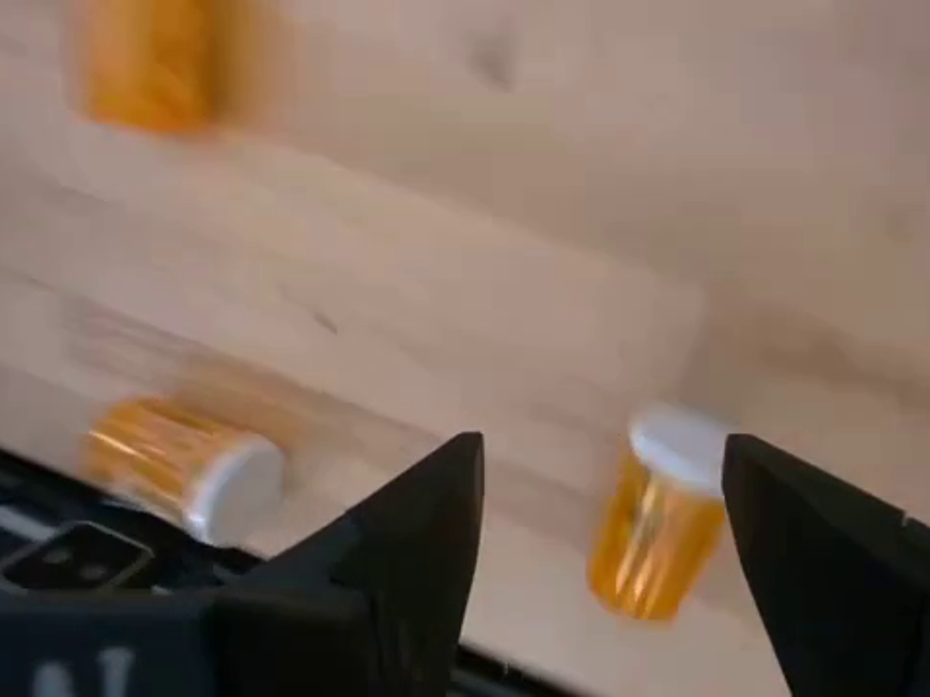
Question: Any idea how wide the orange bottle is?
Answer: That'd be about 41 millimeters.

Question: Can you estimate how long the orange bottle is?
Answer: I'd put the orange bottle at 79 millimeters.

